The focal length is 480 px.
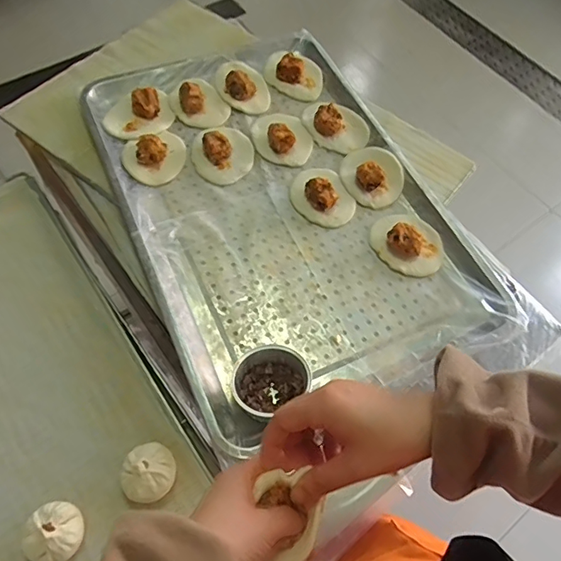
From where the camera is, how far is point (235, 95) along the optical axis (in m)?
0.70

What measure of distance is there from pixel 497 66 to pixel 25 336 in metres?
1.90

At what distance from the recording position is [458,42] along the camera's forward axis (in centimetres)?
185.2

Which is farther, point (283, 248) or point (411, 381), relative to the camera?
point (283, 248)

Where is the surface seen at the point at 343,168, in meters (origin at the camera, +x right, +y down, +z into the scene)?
(0.089, -0.158, 0.668)

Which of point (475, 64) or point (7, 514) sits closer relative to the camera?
point (7, 514)

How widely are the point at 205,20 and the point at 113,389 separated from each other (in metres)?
0.59

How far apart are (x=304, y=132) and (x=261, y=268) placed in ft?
0.74

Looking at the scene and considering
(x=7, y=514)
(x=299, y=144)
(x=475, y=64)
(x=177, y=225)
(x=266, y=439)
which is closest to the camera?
(x=266, y=439)

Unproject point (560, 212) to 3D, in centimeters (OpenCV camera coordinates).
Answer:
(97.2, -23.5, 165.2)

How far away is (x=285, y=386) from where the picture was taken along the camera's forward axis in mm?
511

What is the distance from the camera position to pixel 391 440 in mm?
319

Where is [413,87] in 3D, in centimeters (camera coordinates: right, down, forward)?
(54.2, -78.5, 193.5)

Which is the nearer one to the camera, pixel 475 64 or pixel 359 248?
pixel 359 248

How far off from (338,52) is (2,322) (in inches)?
77.20

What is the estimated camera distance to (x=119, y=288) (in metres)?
0.68

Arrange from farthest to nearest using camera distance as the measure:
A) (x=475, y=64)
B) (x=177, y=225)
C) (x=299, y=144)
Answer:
(x=475, y=64) → (x=299, y=144) → (x=177, y=225)

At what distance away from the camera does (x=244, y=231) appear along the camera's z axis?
0.62 metres

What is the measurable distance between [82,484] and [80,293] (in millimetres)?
223

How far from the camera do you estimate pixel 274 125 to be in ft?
2.16

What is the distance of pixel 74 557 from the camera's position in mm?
474

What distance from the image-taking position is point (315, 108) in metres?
0.69

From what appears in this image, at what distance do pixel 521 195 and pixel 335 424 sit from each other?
1630 mm
